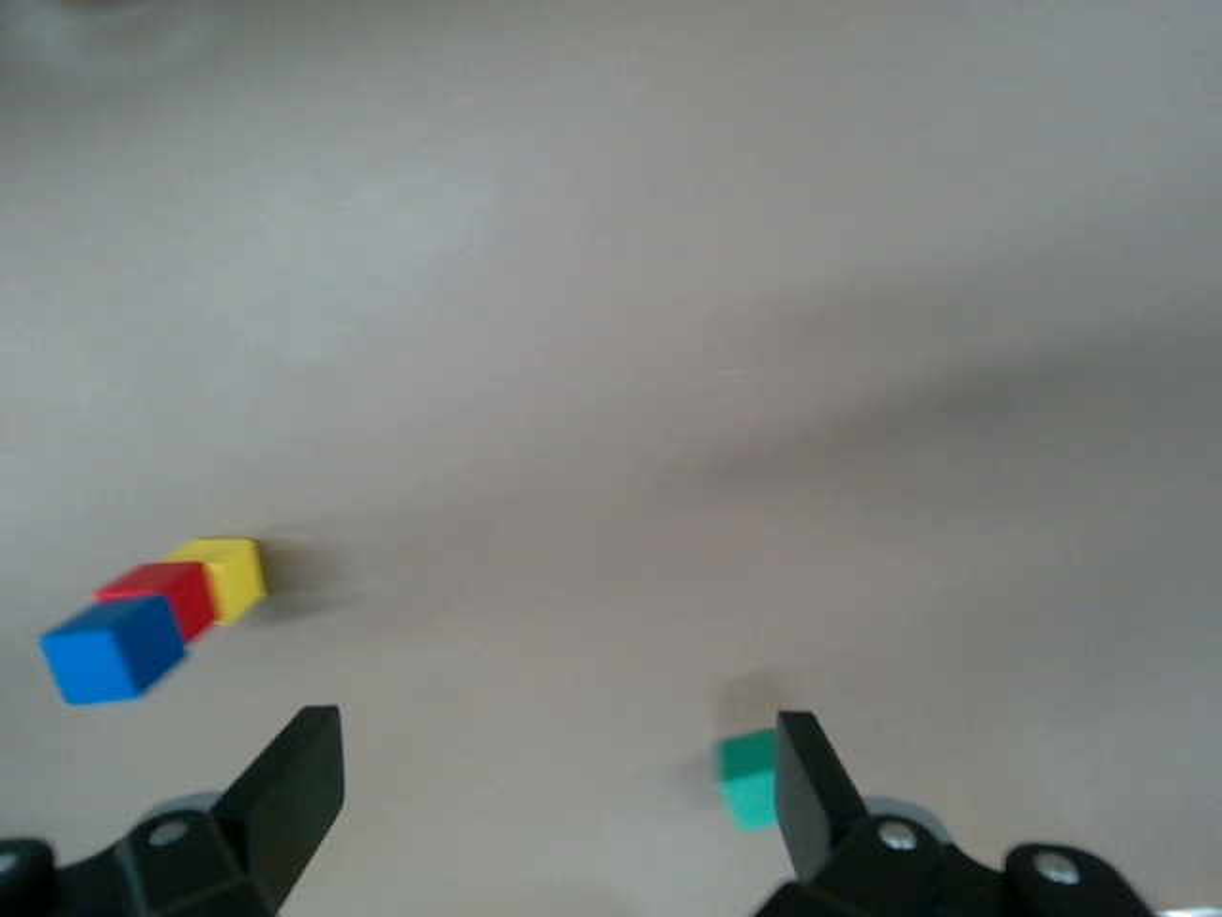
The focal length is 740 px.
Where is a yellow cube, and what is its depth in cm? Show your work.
Position in the image: (231, 562)
Edges: (201, 540), (254, 602)
Apparent span = √((254 - 201)² + (602 - 540)²) = 82 px
Physical span ≈ 6.4 cm
Depth = focal length · physical span / apparent span = 740 · 6.4 / 82 = 57.8 cm
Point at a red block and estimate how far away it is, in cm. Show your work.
Position in the image: (176, 581)
Edges: (128, 571), (214, 613)
Apparent span = √((214 - 128)² + (613 - 571)²) = 96 px
Physical span ≈ 6.3 cm
Depth = focal length · physical span / apparent span = 740 · 6.3 / 96 = 48.6 cm
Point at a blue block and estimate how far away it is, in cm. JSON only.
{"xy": [117, 648], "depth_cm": 42.6}
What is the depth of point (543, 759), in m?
0.614
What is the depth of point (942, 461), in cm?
51.5
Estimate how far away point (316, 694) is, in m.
0.611
